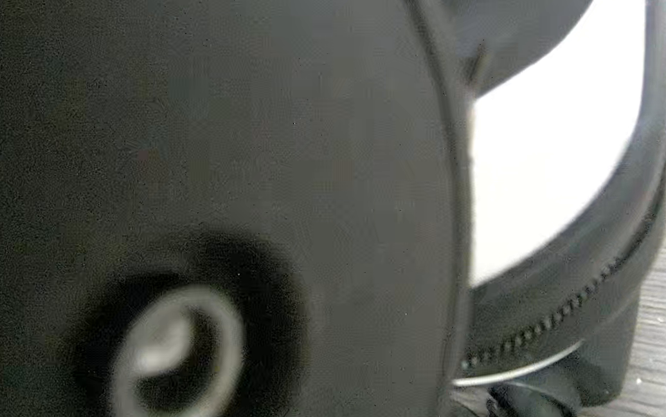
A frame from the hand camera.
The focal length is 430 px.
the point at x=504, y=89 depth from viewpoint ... 2.5 in.
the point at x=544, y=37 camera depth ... 2.6 in.
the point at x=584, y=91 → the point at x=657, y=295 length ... 5.3 in.
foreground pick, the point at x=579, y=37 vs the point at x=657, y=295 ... The point at x=579, y=37.
